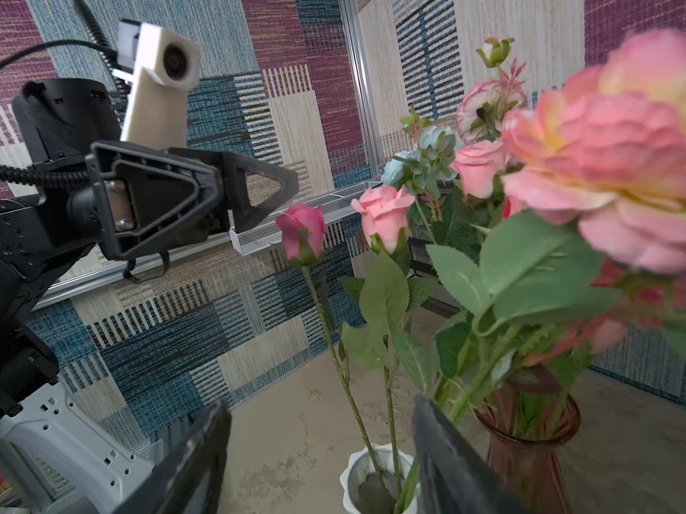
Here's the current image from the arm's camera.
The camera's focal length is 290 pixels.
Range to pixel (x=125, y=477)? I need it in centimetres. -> 36.8 cm
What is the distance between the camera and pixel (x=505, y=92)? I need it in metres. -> 0.355 m
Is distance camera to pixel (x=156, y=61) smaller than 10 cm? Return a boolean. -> false
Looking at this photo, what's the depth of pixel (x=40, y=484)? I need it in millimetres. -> 559 mm
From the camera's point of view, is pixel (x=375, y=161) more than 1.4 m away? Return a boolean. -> false
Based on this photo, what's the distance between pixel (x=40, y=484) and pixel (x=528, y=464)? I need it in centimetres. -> 89.0 cm
